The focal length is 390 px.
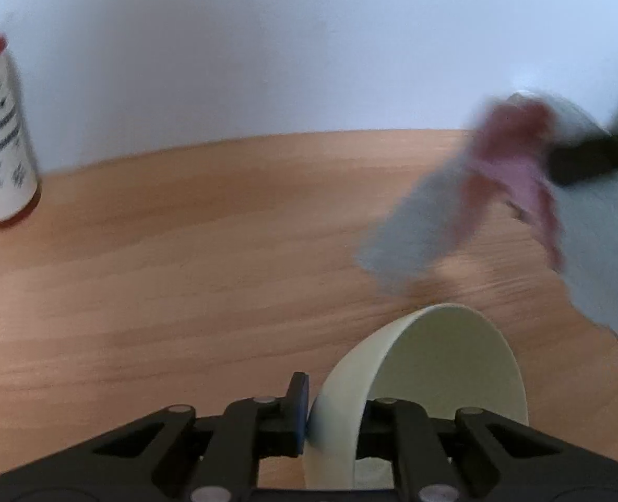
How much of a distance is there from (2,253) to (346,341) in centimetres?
32.7

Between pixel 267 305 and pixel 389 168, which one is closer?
pixel 267 305

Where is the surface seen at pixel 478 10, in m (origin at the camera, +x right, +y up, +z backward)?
(0.179, 0.268, -0.343)

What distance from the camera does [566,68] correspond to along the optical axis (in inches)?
16.18

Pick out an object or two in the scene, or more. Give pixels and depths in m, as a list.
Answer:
- tabletop (169, 269): 0.290 m
- pale bowl (436, 378): 0.153 m

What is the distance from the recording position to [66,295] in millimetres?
269

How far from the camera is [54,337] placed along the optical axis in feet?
0.796

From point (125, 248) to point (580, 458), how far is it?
324mm

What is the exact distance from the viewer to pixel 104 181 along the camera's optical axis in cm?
36.1

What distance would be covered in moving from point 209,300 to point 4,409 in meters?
0.179

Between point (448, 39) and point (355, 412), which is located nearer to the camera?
point (355, 412)

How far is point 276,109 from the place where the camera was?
39.9 cm

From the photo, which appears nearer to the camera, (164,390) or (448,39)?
(164,390)

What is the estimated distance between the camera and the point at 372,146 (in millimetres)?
410

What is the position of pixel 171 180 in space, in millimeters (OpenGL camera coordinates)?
(-132, 69, -361)

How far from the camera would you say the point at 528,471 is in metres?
0.057

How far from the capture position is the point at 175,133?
0.388 m

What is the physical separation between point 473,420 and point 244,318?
0.200 metres
